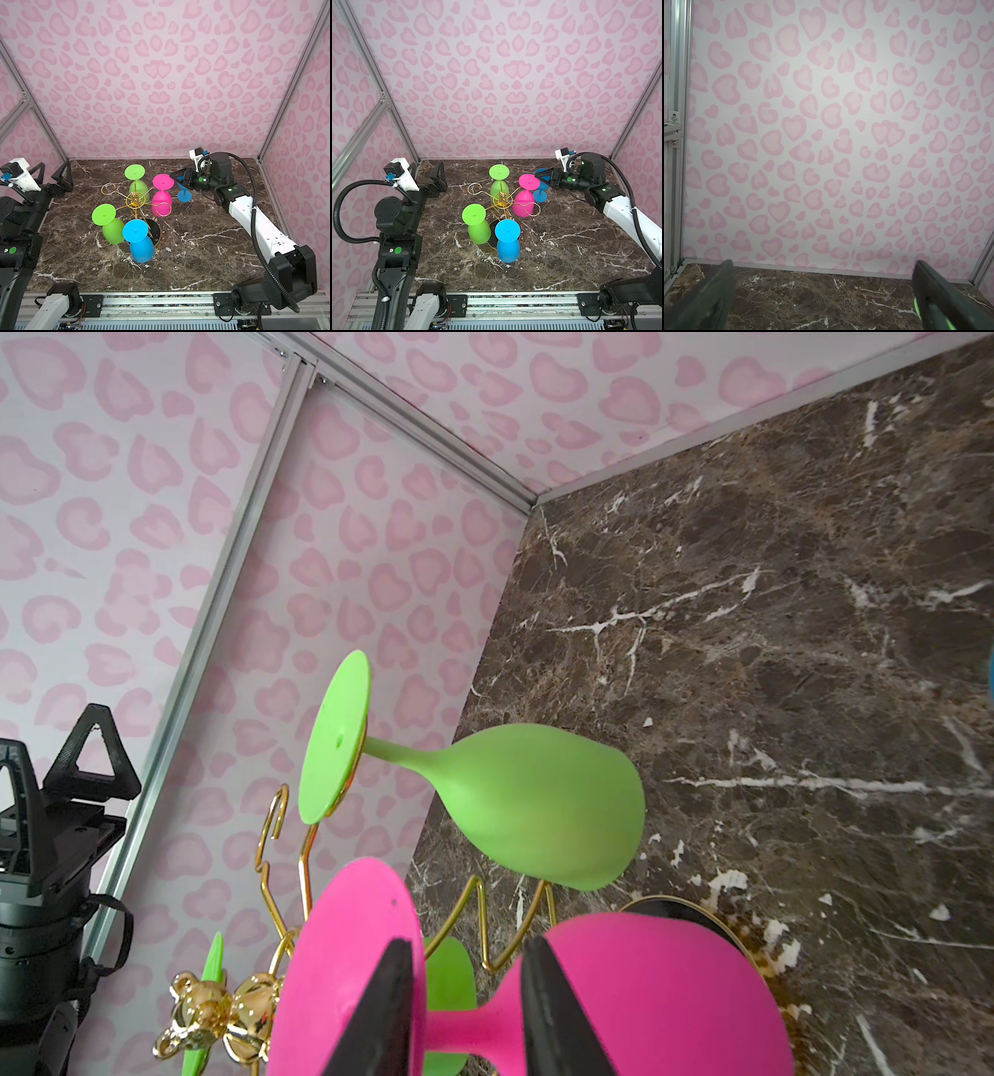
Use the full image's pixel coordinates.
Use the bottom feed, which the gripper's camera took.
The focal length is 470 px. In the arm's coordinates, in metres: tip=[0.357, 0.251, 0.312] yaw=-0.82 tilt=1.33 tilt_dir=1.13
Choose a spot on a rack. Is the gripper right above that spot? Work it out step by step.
Rack: at (240, 1004)
Spot straight below the gripper: (978, 1026)
Gap right in the image: about -0.152 m
Gap up in the image: about 0.007 m
Image right, in the arm's axes = (cos(yaw), sin(yaw)) = (cos(-0.82), sin(-0.82)) = (0.682, -0.731)
Image up, in the arm's axes = (-sin(yaw), cos(yaw)) = (0.731, 0.682)
Move = gap right * image right + gap up * image up = -0.152 * (0.682, -0.731) + 0.007 * (0.731, 0.682) = (-0.099, 0.116) m
Target = tip + move = (0.357, 0.251) + (-0.099, 0.116) = (0.258, 0.367) m
Length of the move = sqrt((-0.099)^2 + 0.116^2) = 0.153 m
Lined up (within 0.02 m)? 0.153 >= 0.02, so no
